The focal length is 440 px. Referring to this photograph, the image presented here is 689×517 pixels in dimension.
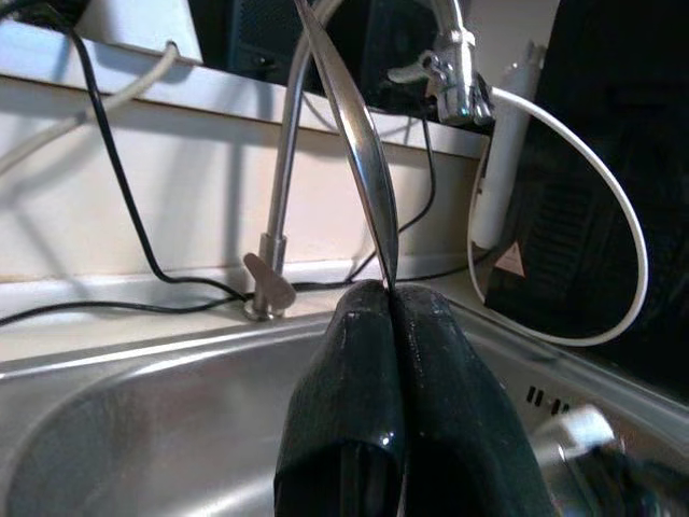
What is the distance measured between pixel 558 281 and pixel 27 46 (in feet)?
1.883

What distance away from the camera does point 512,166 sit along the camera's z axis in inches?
23.02

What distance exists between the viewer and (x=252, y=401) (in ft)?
1.462

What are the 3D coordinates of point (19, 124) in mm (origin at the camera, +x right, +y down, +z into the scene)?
(-263, -107, 348)

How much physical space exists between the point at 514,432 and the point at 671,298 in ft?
1.663

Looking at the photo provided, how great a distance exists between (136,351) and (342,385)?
1.212 feet

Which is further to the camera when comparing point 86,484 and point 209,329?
point 209,329

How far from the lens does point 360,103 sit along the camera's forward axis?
3.61 inches

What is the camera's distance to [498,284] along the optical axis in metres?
0.602

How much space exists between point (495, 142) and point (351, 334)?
0.603 metres

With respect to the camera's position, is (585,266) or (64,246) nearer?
(64,246)

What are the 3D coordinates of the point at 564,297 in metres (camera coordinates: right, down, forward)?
(0.269, 0.049, 0.535)

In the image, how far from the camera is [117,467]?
353 millimetres

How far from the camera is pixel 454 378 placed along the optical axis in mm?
63

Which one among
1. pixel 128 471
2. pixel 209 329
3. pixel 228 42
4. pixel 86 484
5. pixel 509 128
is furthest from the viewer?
pixel 509 128

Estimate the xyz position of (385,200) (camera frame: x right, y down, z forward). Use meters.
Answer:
(0.008, -0.012, 0.092)

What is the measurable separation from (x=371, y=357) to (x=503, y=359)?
49.3 cm

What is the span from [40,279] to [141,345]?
11.4 centimetres

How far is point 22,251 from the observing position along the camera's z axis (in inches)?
14.93

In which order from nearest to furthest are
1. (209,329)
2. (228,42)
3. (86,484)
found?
(86,484), (209,329), (228,42)

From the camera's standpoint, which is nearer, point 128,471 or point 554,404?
point 128,471

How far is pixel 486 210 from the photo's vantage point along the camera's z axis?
2.036 feet

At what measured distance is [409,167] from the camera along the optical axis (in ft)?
2.110
